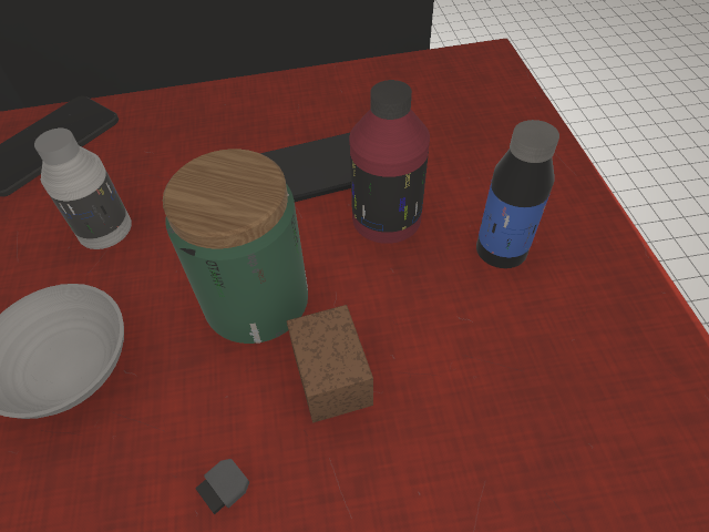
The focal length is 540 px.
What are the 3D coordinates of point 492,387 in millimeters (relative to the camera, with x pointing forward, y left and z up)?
(398, -99, -87)

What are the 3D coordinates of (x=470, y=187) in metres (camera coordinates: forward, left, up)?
(0.523, -0.110, 0.074)

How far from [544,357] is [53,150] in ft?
1.339

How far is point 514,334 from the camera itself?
0.425 meters

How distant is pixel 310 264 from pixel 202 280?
0.129m

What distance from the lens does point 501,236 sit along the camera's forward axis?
435 mm

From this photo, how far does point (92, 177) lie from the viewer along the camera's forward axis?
437 millimetres

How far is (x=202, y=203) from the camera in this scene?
0.337 m

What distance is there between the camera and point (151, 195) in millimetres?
529

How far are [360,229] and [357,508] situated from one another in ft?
0.762

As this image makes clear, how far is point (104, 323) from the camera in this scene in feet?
1.389

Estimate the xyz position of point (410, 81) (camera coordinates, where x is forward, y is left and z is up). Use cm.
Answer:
(63.2, -6.4, 21.3)

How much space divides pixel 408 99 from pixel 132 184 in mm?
305

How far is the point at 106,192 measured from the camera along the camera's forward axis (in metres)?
0.457

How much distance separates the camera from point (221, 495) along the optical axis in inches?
13.58

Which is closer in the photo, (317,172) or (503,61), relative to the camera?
(317,172)

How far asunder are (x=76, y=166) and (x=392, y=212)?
26.0 cm

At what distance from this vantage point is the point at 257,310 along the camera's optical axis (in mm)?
384

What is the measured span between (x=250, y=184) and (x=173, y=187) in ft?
0.168
